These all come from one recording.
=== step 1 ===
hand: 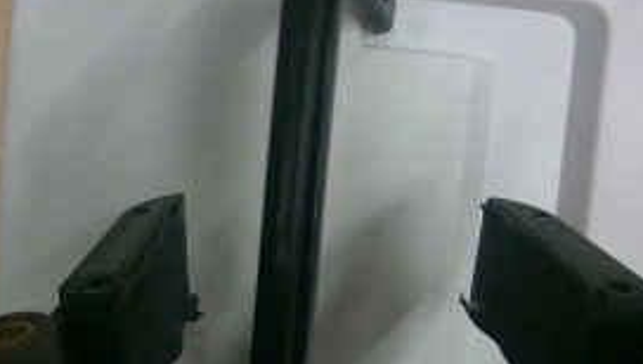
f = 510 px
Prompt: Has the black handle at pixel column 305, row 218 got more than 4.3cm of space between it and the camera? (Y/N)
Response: Y

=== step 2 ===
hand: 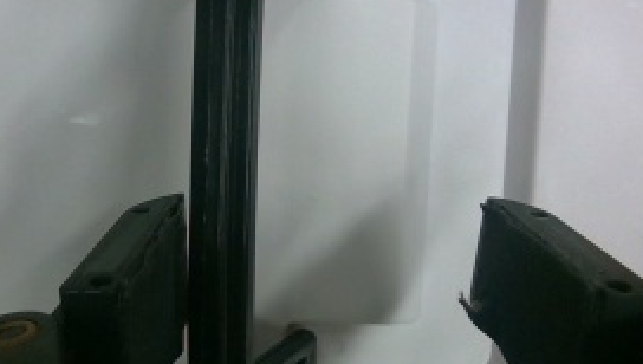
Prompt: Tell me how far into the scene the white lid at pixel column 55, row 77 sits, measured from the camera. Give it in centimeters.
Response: The white lid at pixel column 55, row 77 has a depth from the camera of 12.9cm.

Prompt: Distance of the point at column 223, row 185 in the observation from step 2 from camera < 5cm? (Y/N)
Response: N

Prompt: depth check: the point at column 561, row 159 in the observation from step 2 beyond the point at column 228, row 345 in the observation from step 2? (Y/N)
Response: Y

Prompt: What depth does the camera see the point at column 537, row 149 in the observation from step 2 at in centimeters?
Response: The camera is separated from the point at column 537, row 149 in the observation from step 2 by 14.1cm.

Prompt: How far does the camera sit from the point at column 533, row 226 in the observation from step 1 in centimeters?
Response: Along the camera's viewing axis, the point at column 533, row 226 in the observation from step 1 is 8.8cm out.

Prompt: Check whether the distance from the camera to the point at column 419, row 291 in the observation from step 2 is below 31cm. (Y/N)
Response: Y

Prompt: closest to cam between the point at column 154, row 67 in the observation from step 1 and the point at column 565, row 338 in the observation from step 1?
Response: From the camera's viewpoint, the closer of the point at column 154, row 67 in the observation from step 1 and the point at column 565, row 338 in the observation from step 1 is the point at column 565, row 338 in the observation from step 1.

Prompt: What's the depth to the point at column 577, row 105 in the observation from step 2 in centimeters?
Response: The distance between the lens and the point at column 577, row 105 in the observation from step 2 is 14.2cm.

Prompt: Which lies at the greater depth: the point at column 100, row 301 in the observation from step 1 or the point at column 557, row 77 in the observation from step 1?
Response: From the camera's viewpoint, the farther of the point at column 100, row 301 in the observation from step 1 and the point at column 557, row 77 in the observation from step 1 is the point at column 557, row 77 in the observation from step 1.

